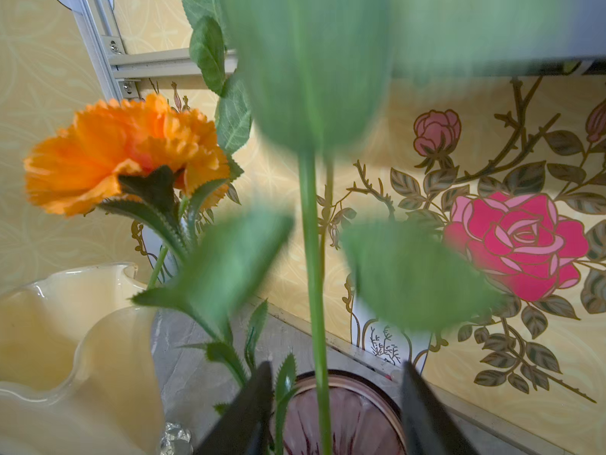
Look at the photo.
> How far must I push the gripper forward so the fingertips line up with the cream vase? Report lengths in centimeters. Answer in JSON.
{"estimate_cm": 10.6}
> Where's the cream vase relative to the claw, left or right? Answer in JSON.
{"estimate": "left"}
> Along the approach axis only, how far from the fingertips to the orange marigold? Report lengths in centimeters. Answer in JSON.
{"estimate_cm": 3.6}
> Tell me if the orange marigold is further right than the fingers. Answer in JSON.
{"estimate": false}
